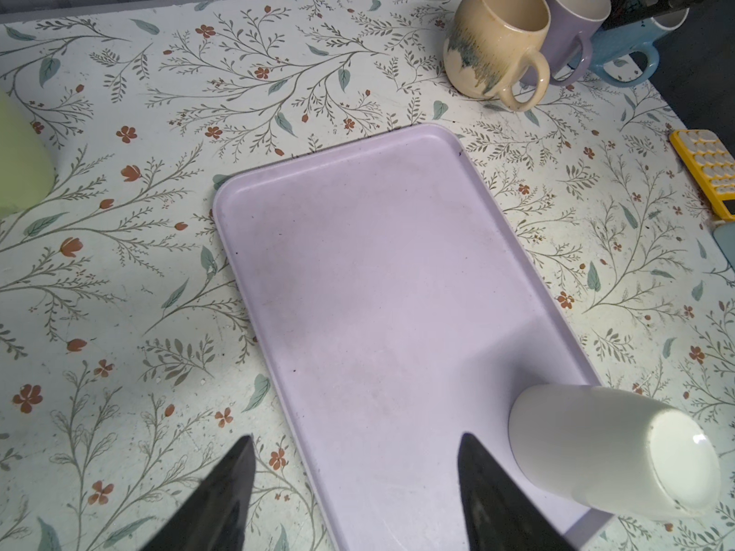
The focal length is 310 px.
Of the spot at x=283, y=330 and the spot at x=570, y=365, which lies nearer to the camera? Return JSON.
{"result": "spot at x=283, y=330"}

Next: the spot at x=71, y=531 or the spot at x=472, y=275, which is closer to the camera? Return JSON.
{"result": "spot at x=71, y=531"}

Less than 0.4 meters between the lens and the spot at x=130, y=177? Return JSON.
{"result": true}

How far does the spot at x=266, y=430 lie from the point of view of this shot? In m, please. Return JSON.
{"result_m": 0.232}

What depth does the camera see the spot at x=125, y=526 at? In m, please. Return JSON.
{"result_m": 0.197}

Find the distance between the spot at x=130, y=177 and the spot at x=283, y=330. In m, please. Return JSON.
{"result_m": 0.187}

